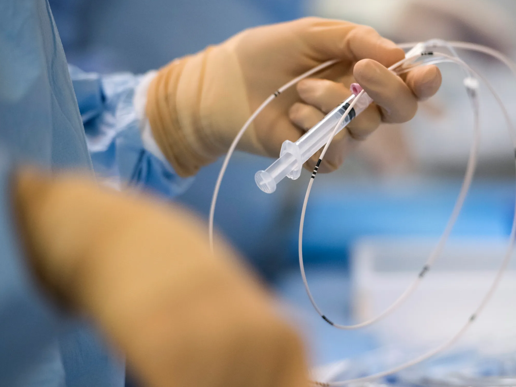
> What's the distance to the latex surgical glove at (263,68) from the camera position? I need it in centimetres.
about 42 centimetres
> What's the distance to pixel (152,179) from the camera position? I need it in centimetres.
about 48 centimetres
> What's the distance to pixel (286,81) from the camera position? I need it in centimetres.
about 42 centimetres
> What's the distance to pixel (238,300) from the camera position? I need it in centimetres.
about 24 centimetres
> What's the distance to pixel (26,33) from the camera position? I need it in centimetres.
about 32 centimetres
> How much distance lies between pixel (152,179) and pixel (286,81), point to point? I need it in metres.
about 0.13 metres
